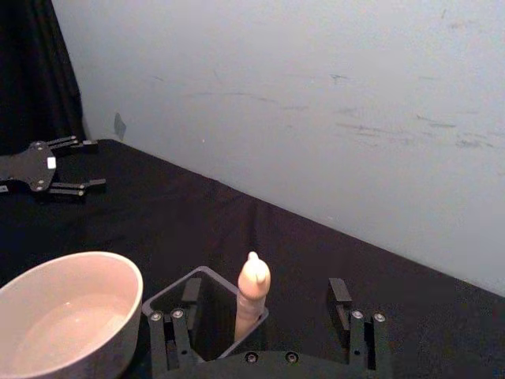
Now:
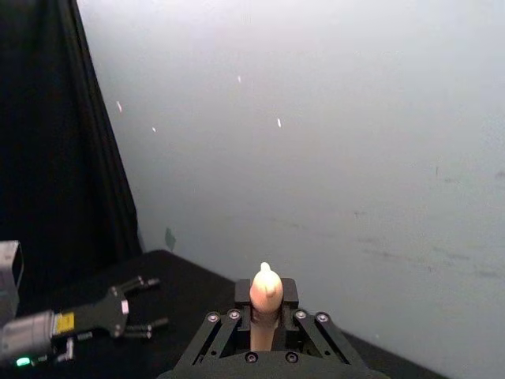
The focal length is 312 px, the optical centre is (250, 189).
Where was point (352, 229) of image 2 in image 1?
[327, 99]
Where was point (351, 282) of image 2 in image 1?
[317, 163]
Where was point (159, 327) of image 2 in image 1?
[94, 186]
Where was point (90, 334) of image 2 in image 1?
[4, 187]
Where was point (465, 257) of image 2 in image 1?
[448, 126]
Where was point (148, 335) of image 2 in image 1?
[80, 192]
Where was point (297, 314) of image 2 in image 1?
on the gripper
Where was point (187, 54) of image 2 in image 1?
out of view
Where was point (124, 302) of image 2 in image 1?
[50, 159]
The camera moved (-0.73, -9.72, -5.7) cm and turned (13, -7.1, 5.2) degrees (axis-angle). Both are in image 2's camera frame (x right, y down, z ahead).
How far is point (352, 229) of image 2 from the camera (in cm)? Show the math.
Match in image 1: (327, 99)
Lens distortion: small
With the camera's turn undone = (327, 99) rotated by (-13, 7.1, -5.2) degrees = (360, 162)
Parallax in y = 162 − 229 = -67 px
Pixels from centre = 162 − 189 = -27 px
Depth = (focal length × move down − pixels from centre × move ahead) ÷ parallax = (312 × (-9.72) − (-27) × (-5.7)) ÷ (-67) = (-3032.64 − 153.9) ÷ (-67) = -3186.54 ÷ (-67) = 47.6 cm
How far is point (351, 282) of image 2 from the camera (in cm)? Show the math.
Match in image 1: (317, 163)
Lens distortion: small
With the camera's turn undone = (317, 163) rotated by (-13, 7.1, -5.2) degrees = (360, 226)
Parallax in y = 226 − 282 = -56 px
Pixels from centre = 226 − 189 = 37 px
Depth = (focal length × move down − pixels from centre × move ahead) ÷ parallax = (312 × (-9.72) − 37 × (-5.7)) ÷ (-56) = (-3032.64 − (-210.9)) ÷ (-56) = -2821.74 ÷ (-56) = 50.4 cm
